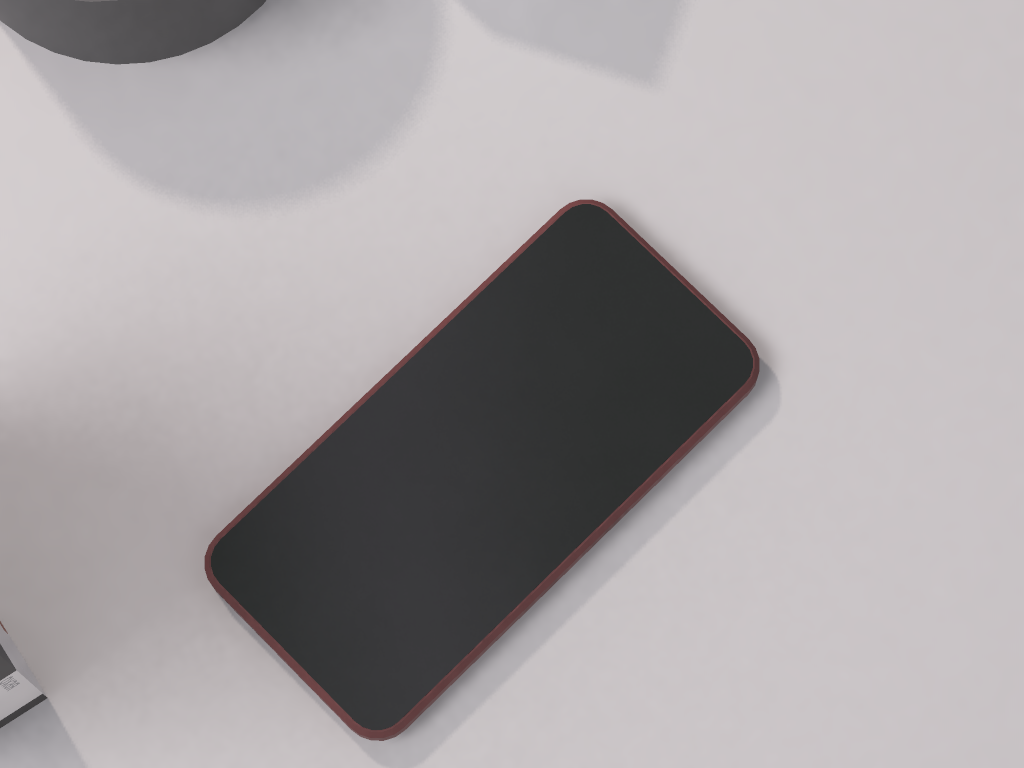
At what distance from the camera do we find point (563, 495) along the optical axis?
0.820 m

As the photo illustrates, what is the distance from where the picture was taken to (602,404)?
826 millimetres

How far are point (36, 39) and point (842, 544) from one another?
273 millimetres

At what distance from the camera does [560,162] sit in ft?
2.799

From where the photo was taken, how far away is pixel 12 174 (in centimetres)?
85.5

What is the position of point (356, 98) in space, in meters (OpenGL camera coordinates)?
(-0.045, 0.083, -0.859)

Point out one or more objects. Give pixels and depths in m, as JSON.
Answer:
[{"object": "phone", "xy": [481, 468], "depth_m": 0.822}]

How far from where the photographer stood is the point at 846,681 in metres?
0.813

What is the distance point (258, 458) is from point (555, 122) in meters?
0.130

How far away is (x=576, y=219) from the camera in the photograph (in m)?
0.840

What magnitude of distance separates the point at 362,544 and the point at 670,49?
0.171 meters

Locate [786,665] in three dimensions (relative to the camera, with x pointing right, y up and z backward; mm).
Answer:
(75, -77, -815)

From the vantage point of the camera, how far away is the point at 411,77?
0.861 meters

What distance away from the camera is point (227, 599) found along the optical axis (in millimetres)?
815

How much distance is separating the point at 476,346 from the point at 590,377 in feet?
0.109
